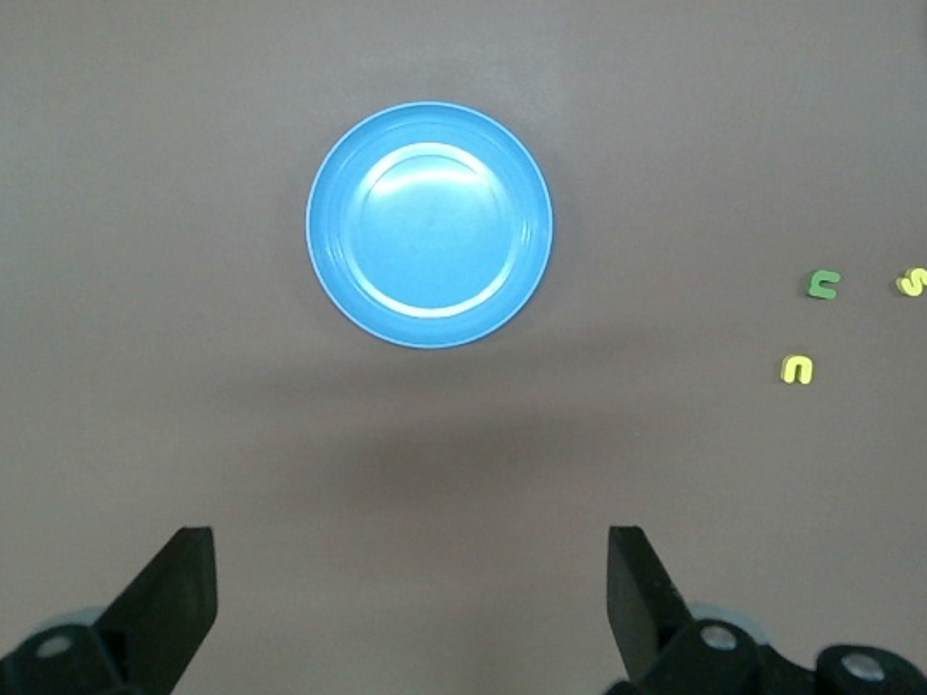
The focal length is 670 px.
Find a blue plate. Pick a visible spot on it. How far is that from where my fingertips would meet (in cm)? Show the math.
Where the fingertips would meet: pixel (414, 541), depth ≈ 16.4 cm
Blue plate: pixel (429, 217), depth ≈ 55.0 cm
Ahead = object depth - fingertip depth = 55.0 - 16.4 = 38.6 cm
Right of the fingertips ≈ -1.2 cm
Down from the fingertips ≈ -12.2 cm
Straight-line distance = √(ahead² + right² + down²) = √(38.6² + (-1.2)² + (-12.2)²) = 40.5 cm
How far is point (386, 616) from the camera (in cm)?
59.8
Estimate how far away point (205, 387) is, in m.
0.571
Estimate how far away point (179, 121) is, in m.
0.545
